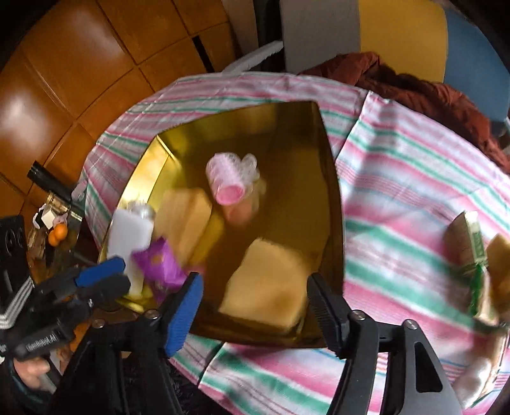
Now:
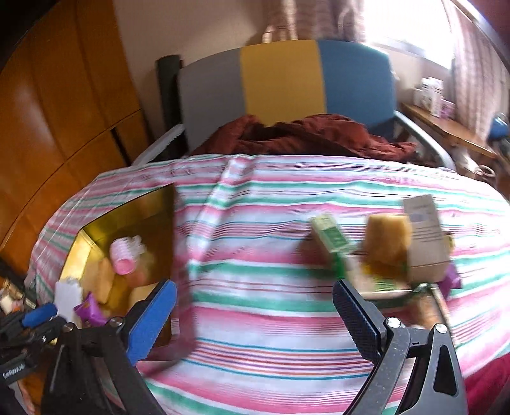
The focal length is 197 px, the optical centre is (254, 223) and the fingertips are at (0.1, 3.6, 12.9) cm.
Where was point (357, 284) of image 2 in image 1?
[483, 305]
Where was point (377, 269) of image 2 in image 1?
[495, 295]
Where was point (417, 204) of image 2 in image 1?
out of view
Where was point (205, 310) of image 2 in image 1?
[349, 285]
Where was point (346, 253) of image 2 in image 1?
[484, 267]
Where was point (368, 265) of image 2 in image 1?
[492, 287]
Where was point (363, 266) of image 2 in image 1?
[490, 287]
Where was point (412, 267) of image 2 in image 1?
out of view
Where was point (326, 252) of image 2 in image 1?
[468, 256]
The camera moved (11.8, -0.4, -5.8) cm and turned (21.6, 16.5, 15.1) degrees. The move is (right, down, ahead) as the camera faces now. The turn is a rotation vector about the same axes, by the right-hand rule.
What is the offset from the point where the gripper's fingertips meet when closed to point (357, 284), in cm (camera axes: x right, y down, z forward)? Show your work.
Match in image 1: (483, 305)
Lens distortion: too large to triangulate
Estimated depth ≈ 17.0 cm
Right of the camera ≈ 10.3 cm
Down from the camera ≈ 6.1 cm
Offset = (right, down, depth) - fingertips = (10.3, 6.1, 17.0) - (0.1, 3.6, 12.9) = (10.2, 2.5, 4.1) cm
Between the fingers? no
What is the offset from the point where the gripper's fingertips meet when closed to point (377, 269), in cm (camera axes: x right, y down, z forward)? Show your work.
Match in image 1: (495, 295)
Lens distortion: too large to triangulate
Estimated depth ≈ 17.8 cm
Right of the camera ≈ 13.3 cm
Down from the camera ≈ 5.0 cm
Offset = (right, down, depth) - fingertips = (13.3, 5.0, 17.8) - (0.1, 3.6, 12.9) = (13.2, 1.4, 4.9) cm
Between the fingers? no
